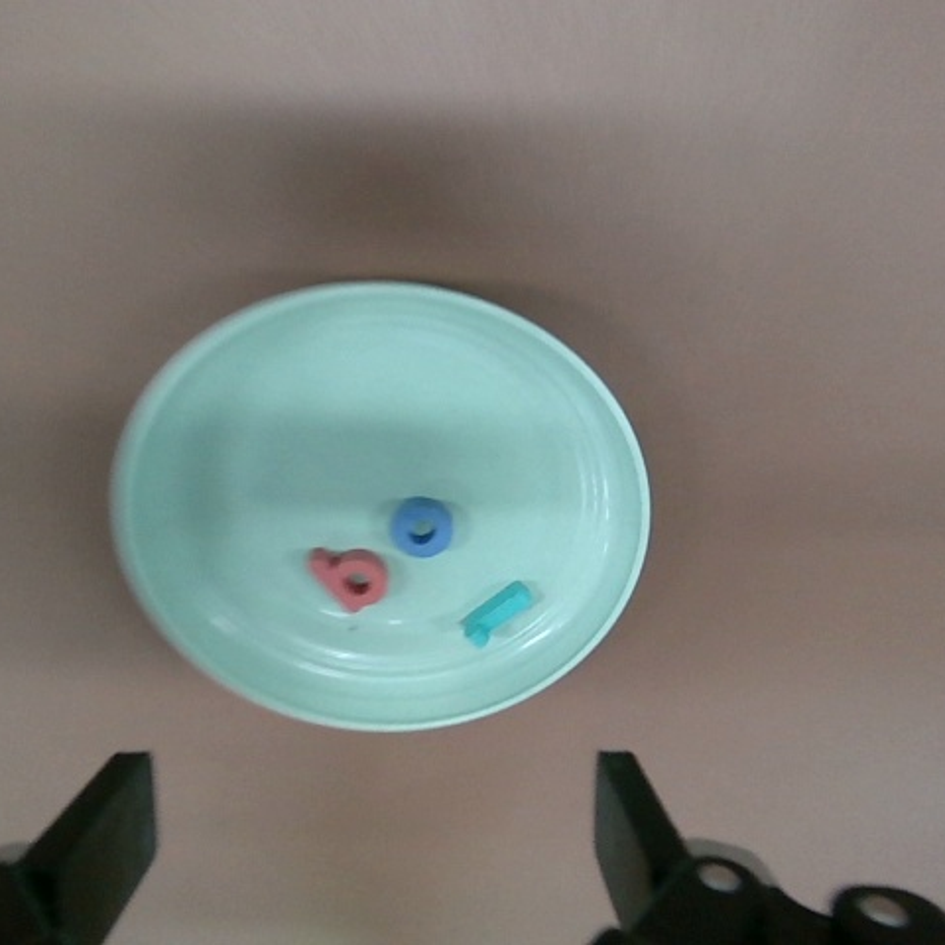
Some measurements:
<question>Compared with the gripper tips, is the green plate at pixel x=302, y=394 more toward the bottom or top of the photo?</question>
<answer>The green plate at pixel x=302, y=394 is nearer the top of the photo than the gripper tips.</answer>
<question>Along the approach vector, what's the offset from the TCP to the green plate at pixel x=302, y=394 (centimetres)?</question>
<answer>12.4cm forward.</answer>
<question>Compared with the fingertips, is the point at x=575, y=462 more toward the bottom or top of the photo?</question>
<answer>The point at x=575, y=462 is closer to the top edge than the fingertips.</answer>
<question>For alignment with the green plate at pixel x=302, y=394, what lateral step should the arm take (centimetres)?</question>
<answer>For the green plate at pixel x=302, y=394: 3.5cm left.</answer>
